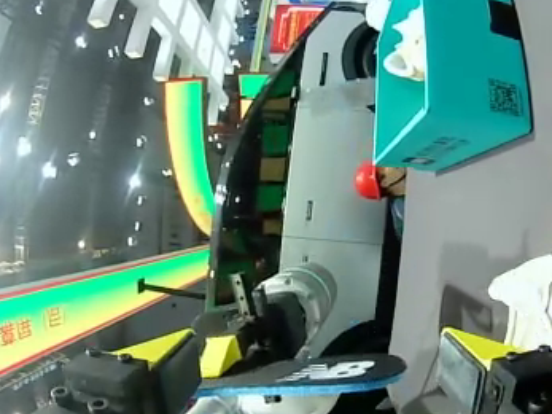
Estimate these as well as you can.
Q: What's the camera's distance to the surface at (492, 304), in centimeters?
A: approximately 37 cm
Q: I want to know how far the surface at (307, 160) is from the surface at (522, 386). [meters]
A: approximately 2.61 m
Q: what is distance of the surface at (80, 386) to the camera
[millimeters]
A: approximately 67 mm
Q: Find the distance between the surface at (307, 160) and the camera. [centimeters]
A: approximately 262 cm
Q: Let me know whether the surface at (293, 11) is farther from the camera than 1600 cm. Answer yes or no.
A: no
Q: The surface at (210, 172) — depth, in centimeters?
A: approximately 671 cm
